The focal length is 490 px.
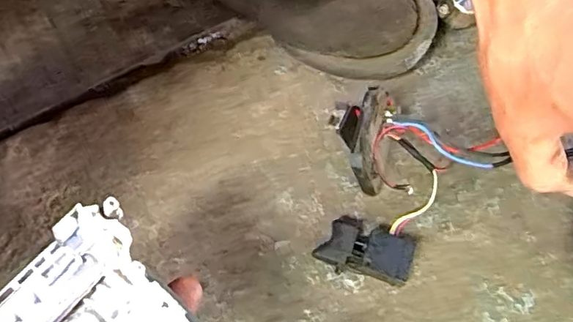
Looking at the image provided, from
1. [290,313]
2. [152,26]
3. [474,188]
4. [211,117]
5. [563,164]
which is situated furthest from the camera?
[152,26]

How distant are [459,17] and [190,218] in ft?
0.802

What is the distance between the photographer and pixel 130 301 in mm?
214

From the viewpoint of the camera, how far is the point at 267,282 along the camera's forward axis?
31.2cm

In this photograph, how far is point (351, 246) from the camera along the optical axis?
303 mm

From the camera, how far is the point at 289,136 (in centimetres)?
35.5

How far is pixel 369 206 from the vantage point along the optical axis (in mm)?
329

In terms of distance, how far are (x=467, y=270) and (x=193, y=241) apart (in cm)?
17.8

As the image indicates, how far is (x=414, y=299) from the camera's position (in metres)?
0.303

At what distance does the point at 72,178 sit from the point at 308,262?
17.9 cm

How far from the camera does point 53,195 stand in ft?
1.135

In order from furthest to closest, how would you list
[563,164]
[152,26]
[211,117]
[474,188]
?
1. [152,26]
2. [211,117]
3. [474,188]
4. [563,164]

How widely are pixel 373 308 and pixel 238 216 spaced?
0.105 meters

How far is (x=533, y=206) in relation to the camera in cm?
32.4

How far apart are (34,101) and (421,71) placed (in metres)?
0.303

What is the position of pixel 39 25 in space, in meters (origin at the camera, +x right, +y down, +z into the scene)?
(-0.207, -0.114, 0.412)

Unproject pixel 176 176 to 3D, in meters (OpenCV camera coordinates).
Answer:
(-0.078, 0.011, 0.347)

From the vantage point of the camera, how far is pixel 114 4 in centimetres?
42.0

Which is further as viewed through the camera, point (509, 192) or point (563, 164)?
point (509, 192)

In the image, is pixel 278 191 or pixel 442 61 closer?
pixel 278 191

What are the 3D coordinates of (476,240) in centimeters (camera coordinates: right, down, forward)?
(12.3, 5.1, 31.6)

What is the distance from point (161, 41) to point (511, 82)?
27.5 cm

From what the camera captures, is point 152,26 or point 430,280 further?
point 152,26
